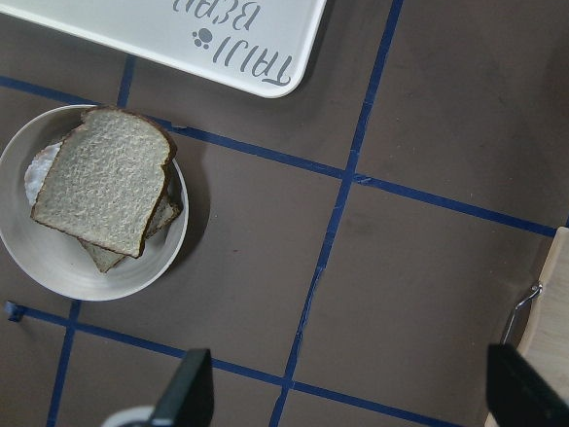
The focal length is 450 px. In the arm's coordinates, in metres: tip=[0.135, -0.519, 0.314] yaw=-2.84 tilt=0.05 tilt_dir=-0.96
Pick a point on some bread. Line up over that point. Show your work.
Bread: at (100, 194)
Spot straight below the gripper: (330, 229)
Error right in the picture ≈ -0.220 m
Error up in the picture ≈ 0.046 m
Picture right, in the arm's axes = (cos(yaw), sin(yaw)) = (cos(-2.84), sin(-2.84)) = (-0.955, -0.297)
Picture up, in the arm's axes = (-sin(yaw), cos(yaw)) = (0.297, -0.955)
Move = error right × picture right + error up × picture up = -0.220 × (-0.955, -0.297) + 0.046 × (0.297, -0.955) = (0.224, 0.021) m
Goal = tip + move = (0.135, -0.519) + (0.224, 0.021) = (0.359, -0.498) m
Distance to move = √(0.224² + 0.021²) = 0.225 m
Lined up before moving (within 0.02 m)? 0.225 ≥ 0.02, so no
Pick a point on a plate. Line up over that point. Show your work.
Plate: at (51, 256)
Spot straight below the gripper: (330, 229)
Error right in the picture ≈ -0.297 m
Error up in the picture ≈ -0.021 m
Picture right, in the arm's axes = (cos(yaw), sin(yaw)) = (cos(-2.84), sin(-2.84)) = (-0.955, -0.297)
Picture up, in the arm's axes = (-sin(yaw), cos(yaw)) = (0.297, -0.955)
Move = error right × picture right + error up × picture up = -0.297 × (-0.955, -0.297) + (-0.021) × (0.297, -0.955) = (0.277, 0.108) m
Goal = tip + move = (0.135, -0.519) + (0.277, 0.108) = (0.412, -0.411) m
Distance to move = √(0.277² + 0.108²) = 0.297 m
Lined up before moving (within 0.02 m)? 0.297 ≥ 0.02, so no
